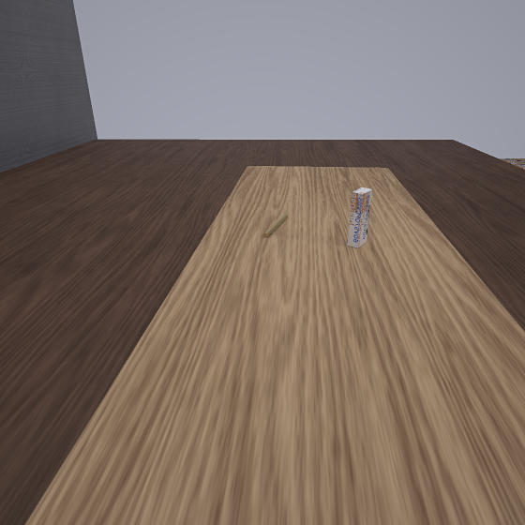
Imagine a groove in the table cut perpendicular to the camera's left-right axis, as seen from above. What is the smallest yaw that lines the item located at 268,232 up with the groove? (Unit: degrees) 22
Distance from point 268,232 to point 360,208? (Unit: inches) 3.5
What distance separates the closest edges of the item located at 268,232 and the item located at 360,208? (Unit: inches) 2.9
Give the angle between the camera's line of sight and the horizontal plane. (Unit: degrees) 26
